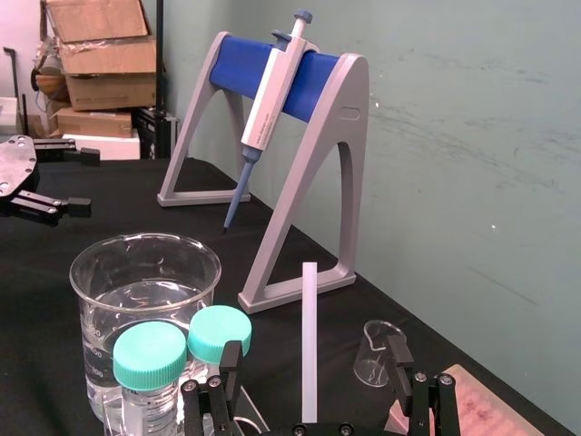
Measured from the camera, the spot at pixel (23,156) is 0.344 metres away.
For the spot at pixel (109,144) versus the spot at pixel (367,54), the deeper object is the spot at pixel (109,144).
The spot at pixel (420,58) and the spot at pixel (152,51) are 1.438 metres apart.
